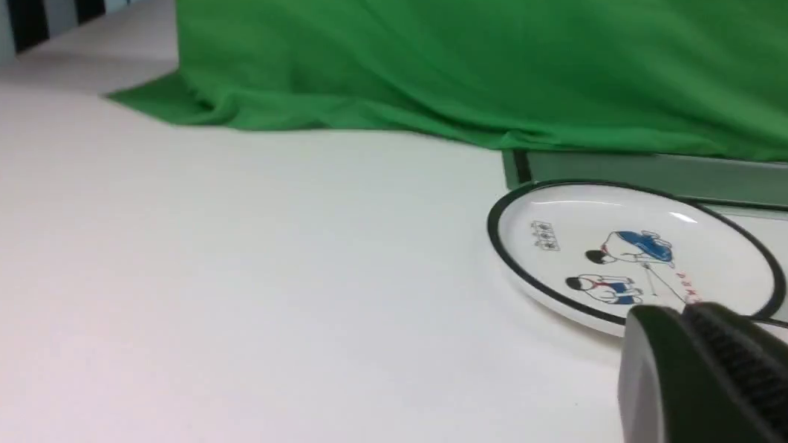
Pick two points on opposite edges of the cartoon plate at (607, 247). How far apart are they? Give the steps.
Real size ≈ 18.7 cm
Opposite edges: (489, 234), (784, 291)
Size in the image = √((784 - 489)² + (291 - 234)²) = 300 px
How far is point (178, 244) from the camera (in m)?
0.46
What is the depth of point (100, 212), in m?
0.49
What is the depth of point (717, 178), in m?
0.62
